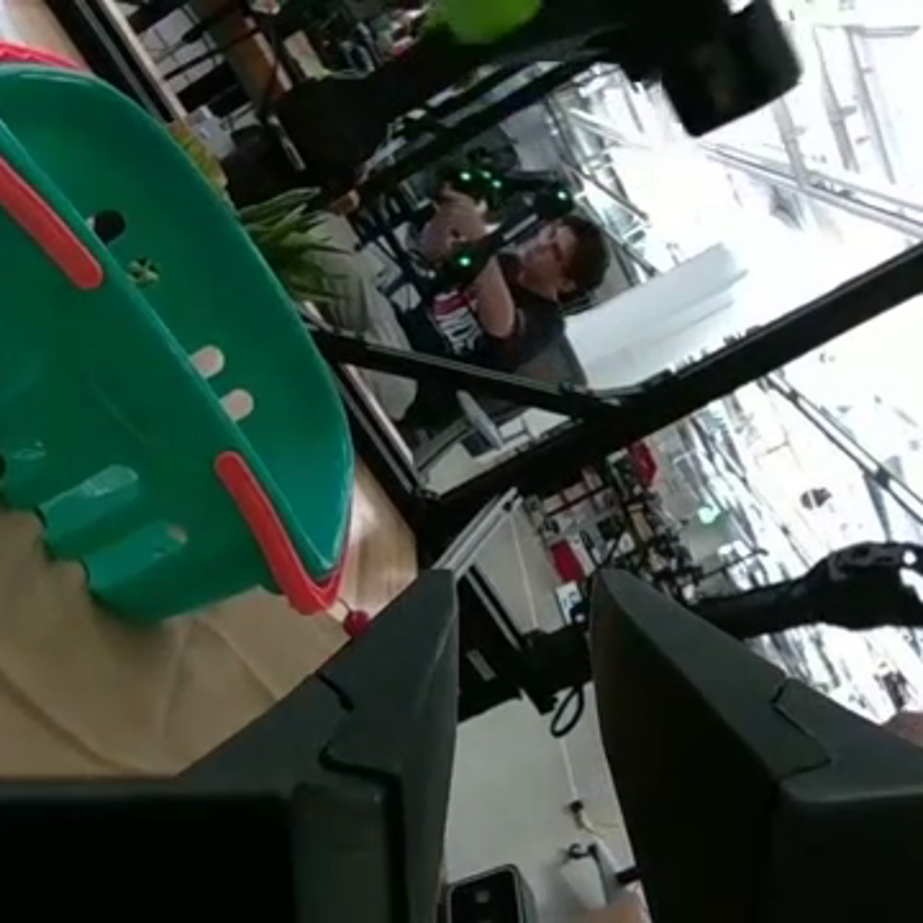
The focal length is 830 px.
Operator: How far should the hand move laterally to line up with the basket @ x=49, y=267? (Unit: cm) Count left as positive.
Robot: 13.8
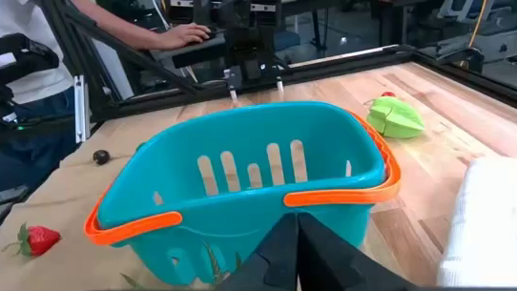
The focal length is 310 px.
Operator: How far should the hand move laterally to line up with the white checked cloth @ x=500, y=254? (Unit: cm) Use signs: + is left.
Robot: -15.2
